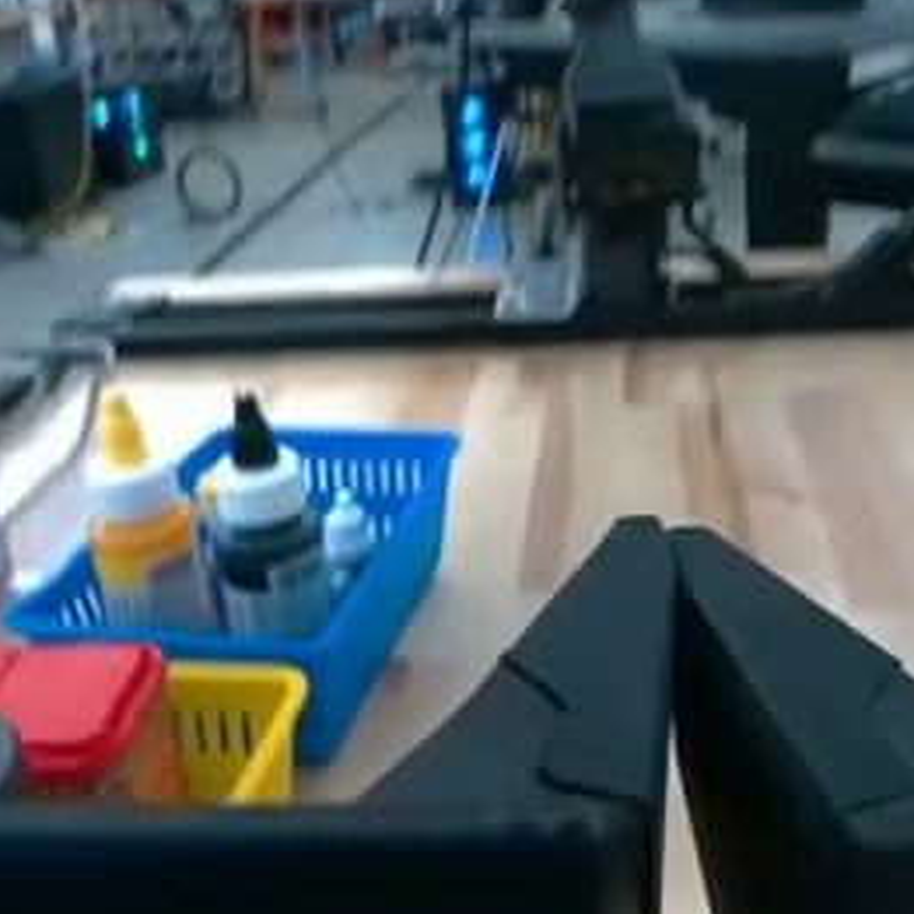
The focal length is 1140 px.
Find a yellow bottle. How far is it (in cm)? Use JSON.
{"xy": [152, 576], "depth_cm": 36.4}
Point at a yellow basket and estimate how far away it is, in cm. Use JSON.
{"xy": [239, 698], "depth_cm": 32.4}
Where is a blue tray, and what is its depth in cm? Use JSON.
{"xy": [386, 464], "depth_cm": 47.3}
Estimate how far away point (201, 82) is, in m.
4.710
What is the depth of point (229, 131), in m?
4.925
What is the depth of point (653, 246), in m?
0.713
